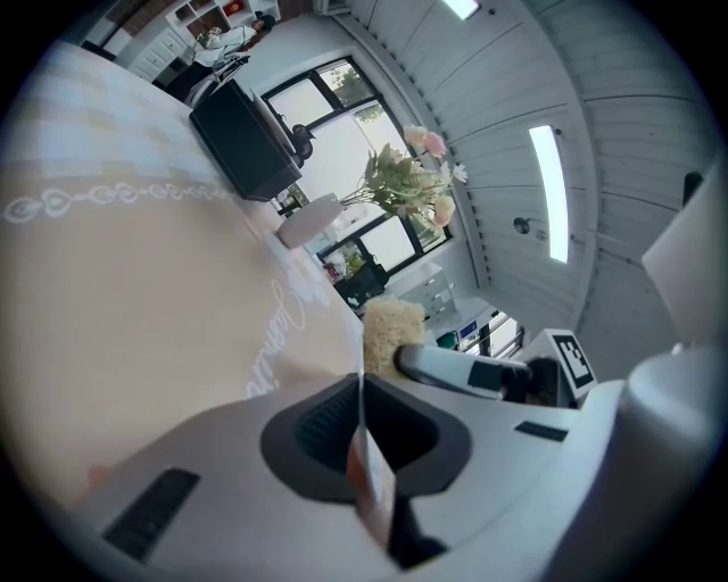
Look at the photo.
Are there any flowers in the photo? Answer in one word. Yes
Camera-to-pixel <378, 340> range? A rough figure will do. The depth at pixel <378, 340> is 13 centimetres.
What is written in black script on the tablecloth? The script is white, not black.
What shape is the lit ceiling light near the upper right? It is a long, narrow strip that looks slightly curved through the lens.
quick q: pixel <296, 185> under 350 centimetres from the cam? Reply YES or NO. YES.
